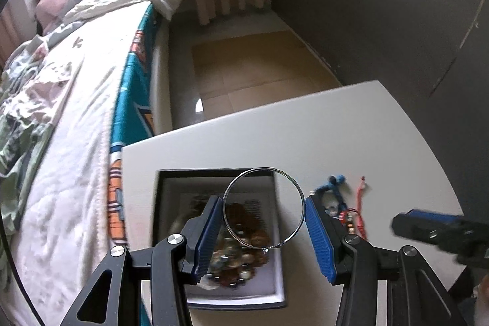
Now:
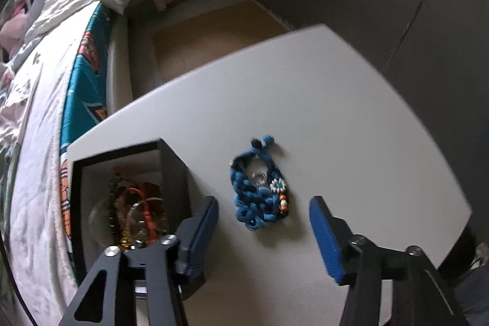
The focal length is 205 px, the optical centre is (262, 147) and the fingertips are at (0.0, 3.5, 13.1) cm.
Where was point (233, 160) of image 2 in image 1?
[315, 191]
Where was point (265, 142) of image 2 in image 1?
[339, 180]
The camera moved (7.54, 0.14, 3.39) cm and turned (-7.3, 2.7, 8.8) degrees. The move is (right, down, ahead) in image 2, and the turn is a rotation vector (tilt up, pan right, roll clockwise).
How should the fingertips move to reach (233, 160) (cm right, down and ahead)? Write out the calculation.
In image 1: (315, 191)
Lens distortion: small
With the camera's turn undone = (315, 191) rotated by (7.3, -2.7, -8.8) degrees = (308, 156)
Parallax in x = 308 − 233 = 75 px
Pixels from centre = 308 − 262 = 46 px
Depth = (focal length × move right − pixels from centre × move ahead) / parallax = (205 × 7.54 − 46 × 3.39) / 75 = (1545.7 − 155.94) / 75 = 1389.76 / 75 = 18.5 cm
Right of the camera = (x − centre x) × depth / focal length = (233 − 262) × 18.5 / 205 = -2.6 cm
Down from the camera = (y − centre y) × depth / focal length = (160 − 147) × 18.5 / 205 = 1.2 cm
Offset = (right, down, depth) − fingertips = (-2.6, 1.2, 18.5) − (0.0, 3.5, 13.1) = (-2.6, -2.3, 5.4) cm
Between the fingers? no
